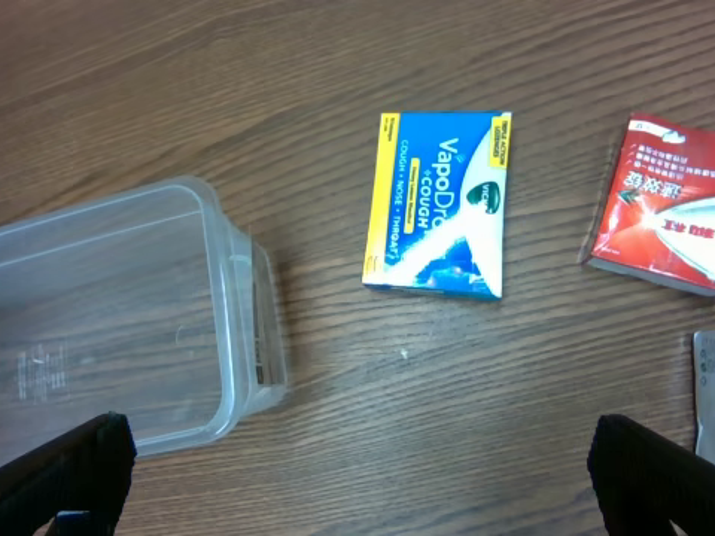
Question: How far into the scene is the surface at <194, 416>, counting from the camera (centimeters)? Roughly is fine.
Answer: Approximately 32 centimetres.

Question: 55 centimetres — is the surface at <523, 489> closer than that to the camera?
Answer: Yes.

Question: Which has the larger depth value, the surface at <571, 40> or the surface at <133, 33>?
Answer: The surface at <133, 33>.

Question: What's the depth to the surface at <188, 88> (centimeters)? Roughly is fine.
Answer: Approximately 38 centimetres.

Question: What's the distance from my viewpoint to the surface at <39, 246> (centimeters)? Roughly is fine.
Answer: Approximately 29 centimetres.

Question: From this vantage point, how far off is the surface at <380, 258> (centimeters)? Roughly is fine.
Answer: Approximately 29 centimetres.

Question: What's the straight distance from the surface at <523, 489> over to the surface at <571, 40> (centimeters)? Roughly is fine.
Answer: Approximately 28 centimetres.

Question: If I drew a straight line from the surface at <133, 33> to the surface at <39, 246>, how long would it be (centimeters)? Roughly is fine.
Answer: Approximately 22 centimetres.

